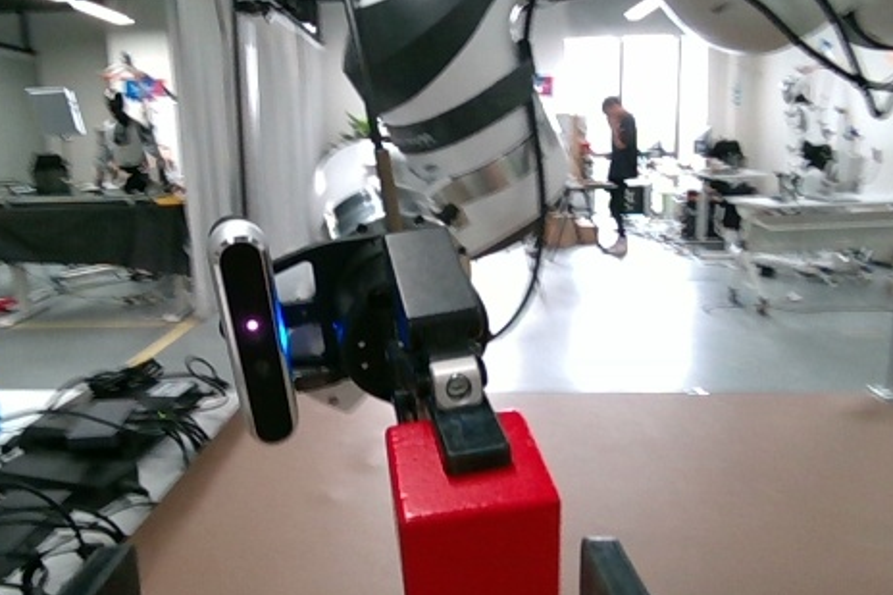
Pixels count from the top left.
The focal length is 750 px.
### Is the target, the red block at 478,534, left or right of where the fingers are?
right

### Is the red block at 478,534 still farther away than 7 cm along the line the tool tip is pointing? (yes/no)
yes

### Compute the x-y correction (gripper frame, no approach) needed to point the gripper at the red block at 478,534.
right 3.5 cm; down 4.5 cm

